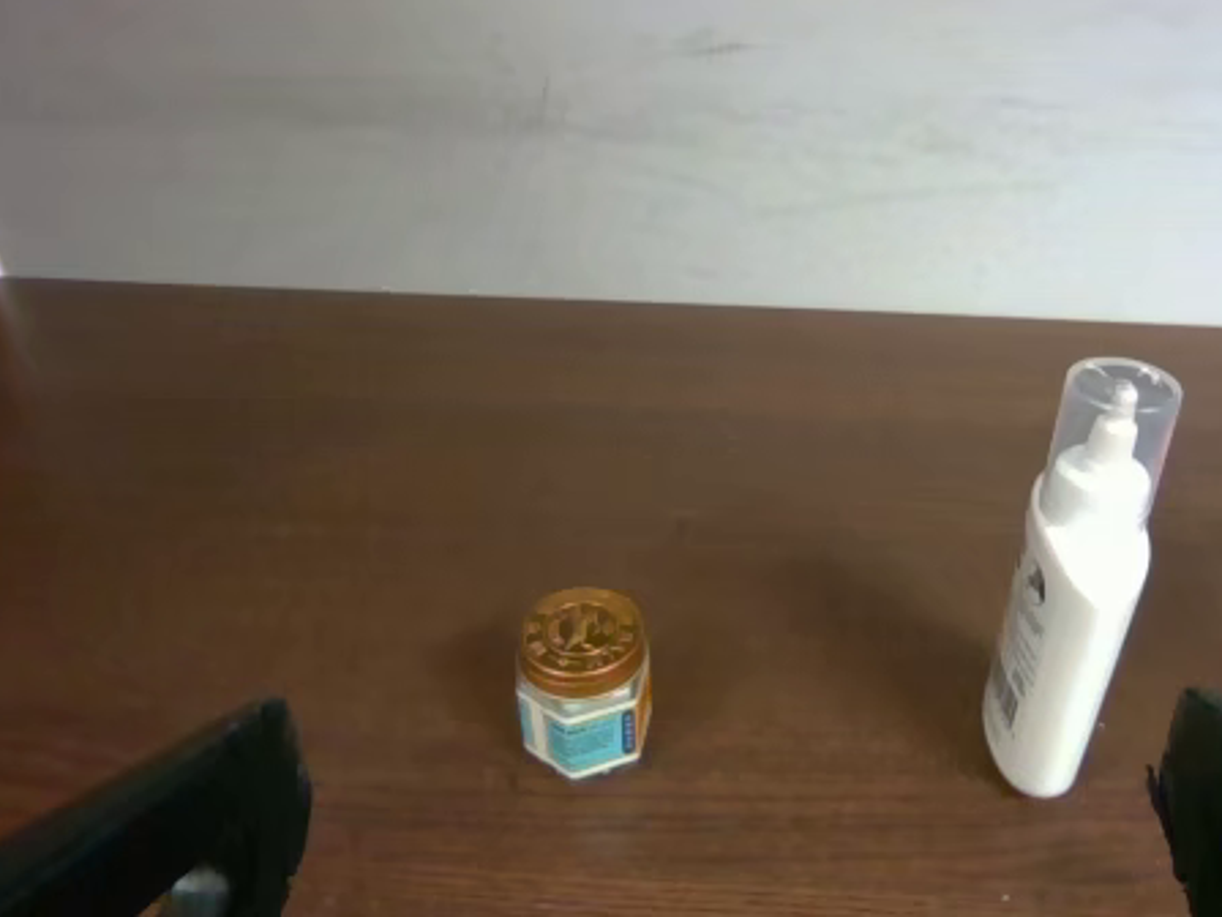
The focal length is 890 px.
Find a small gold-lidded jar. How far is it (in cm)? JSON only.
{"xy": [585, 697], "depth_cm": 26.6}
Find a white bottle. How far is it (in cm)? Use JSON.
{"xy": [1086, 547], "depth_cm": 23.9}
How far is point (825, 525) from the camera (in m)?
0.413
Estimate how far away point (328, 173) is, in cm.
60.4
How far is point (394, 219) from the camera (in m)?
0.618
